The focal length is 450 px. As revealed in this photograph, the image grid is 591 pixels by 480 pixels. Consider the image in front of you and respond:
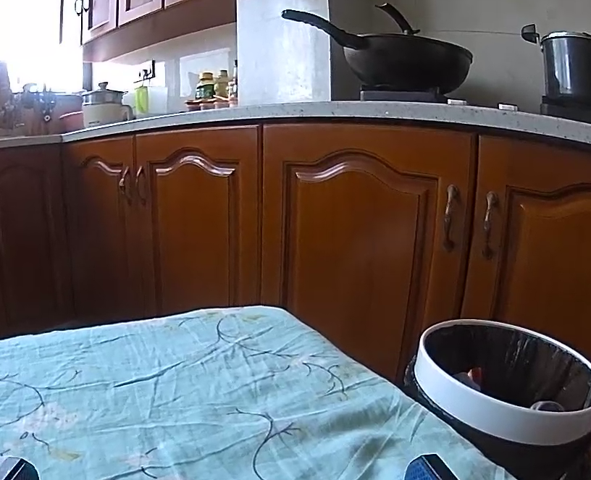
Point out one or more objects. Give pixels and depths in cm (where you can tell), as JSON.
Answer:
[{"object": "teal floral tablecloth", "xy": [167, 436], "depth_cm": 28.4}, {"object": "pot", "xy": [580, 70]}, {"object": "wok", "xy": [399, 59], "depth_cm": 92.4}, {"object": "black liner", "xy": [508, 392]}]

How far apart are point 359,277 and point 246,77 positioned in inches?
30.86

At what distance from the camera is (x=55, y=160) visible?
141.5 cm

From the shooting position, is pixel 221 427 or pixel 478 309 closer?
pixel 221 427

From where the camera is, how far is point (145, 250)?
1.232 metres

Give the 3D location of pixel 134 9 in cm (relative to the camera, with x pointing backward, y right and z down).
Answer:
(-151.9, -57.3, -94.0)

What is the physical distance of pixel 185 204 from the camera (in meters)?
1.113

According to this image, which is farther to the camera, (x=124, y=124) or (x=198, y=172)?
(x=124, y=124)

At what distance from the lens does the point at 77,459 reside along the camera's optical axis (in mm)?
243

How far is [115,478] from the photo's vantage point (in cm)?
23.1

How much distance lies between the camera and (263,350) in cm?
43.9

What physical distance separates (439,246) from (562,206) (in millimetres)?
234

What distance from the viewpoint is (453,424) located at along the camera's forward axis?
32.3 cm

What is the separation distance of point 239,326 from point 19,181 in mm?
1230

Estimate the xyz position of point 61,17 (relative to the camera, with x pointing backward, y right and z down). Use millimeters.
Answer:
(-1822, -1077, -1186)

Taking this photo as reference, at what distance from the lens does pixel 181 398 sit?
0.337 m

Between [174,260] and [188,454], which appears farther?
[174,260]

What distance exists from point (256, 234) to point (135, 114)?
821mm
